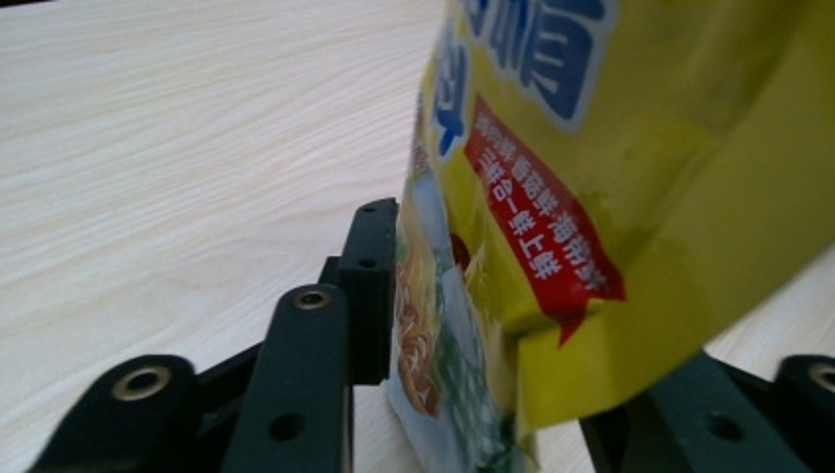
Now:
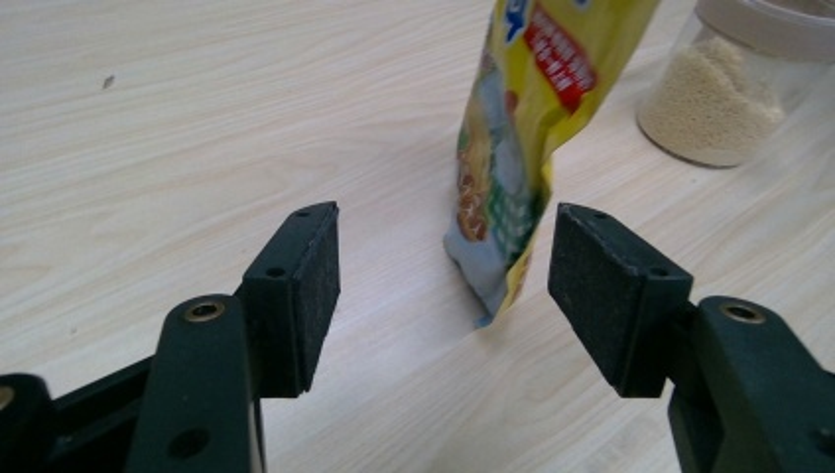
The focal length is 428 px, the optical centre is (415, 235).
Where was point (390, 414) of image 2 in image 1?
out of view
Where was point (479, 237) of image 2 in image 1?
[429, 409]
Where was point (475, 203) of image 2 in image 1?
[421, 352]
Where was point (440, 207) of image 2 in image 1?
hidden
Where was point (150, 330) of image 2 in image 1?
out of view
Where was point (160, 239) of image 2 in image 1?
out of view
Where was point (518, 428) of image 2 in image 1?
out of view
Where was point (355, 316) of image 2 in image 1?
out of view
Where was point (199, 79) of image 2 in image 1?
[71, 171]
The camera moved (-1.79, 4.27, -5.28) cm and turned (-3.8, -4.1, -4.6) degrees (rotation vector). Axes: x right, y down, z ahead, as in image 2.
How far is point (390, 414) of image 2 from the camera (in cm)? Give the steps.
Same point in image 1: out of view, so can't triangulate
Estimated depth ≈ 16.4 cm
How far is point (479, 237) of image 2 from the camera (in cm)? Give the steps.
Same point in image 1: (429, 409)
Lens distortion: small
With the camera's turn undone = (429, 409) rotated by (3.8, 4.1, 4.6) degrees = (446, 379)
Shift in y = 379 − 237 = 142 px
Pixels from centre = 379 − 235 = 144 px
Depth = (focal length × move down − pixels from centre × move ahead) / shift = (428 × 4.27 − 144 × (-5.28)) / 142 = (1827.56 − (-760.32)) / 142 = 2587.88 / 142 = 18.2 cm
